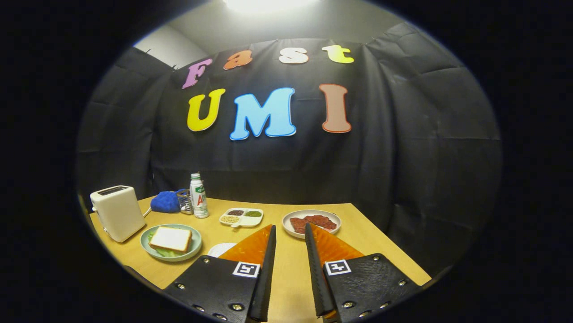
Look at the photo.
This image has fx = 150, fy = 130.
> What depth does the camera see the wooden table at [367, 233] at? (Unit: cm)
36.5cm.
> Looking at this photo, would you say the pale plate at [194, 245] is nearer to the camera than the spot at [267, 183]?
Yes.
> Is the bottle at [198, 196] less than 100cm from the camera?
Yes.
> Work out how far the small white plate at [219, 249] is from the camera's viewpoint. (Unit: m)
0.281m.
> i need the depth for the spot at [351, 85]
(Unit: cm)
61.4cm.
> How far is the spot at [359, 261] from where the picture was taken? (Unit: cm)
6.1cm.
